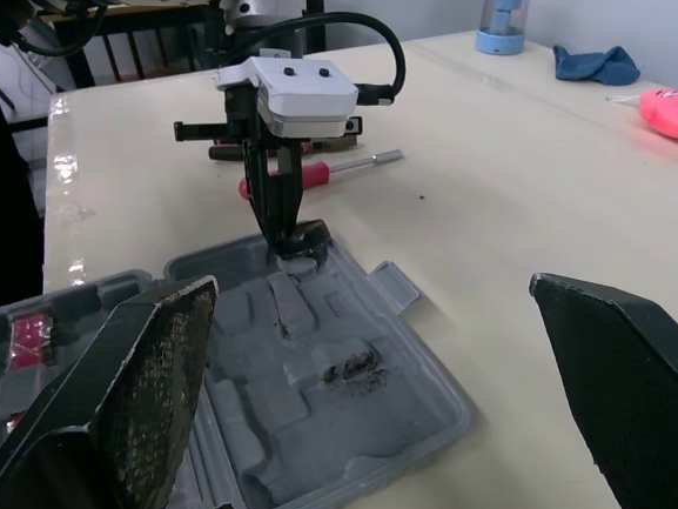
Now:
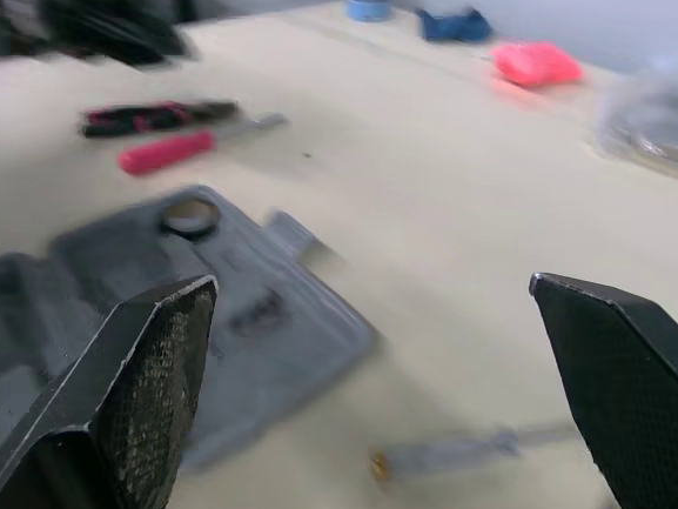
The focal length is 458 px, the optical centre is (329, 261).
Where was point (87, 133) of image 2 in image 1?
[212, 154]
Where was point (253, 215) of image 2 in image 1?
[359, 259]
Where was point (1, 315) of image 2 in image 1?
hidden
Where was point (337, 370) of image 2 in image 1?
[431, 449]
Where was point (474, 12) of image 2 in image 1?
[618, 50]
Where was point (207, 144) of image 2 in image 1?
[323, 177]
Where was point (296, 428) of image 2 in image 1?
[380, 505]
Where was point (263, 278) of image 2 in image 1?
[363, 328]
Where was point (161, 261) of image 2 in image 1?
[266, 296]
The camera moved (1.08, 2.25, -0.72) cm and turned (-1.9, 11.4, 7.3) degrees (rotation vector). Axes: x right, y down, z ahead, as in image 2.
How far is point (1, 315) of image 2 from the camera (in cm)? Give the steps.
In image 1: hidden, so can't triangulate
Depth by eye: about 27.2 cm
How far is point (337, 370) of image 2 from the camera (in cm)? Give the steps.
In image 1: (431, 449)
Lens distortion: small
With the camera's turn undone = (431, 449) rotated by (1.9, -11.4, -7.3) degrees = (359, 418)
Shift in y = 418 - 370 = 48 px
Pixels from centre = 418 - 261 = 157 px
Depth = (focal length * move down - pixels from centre * move ahead) / shift = (458 * 2.25 - 157 * (-0.72)) / 48 = (1030.5 - (-113.04)) / 48 = 1143.54 / 48 = 23.8 cm
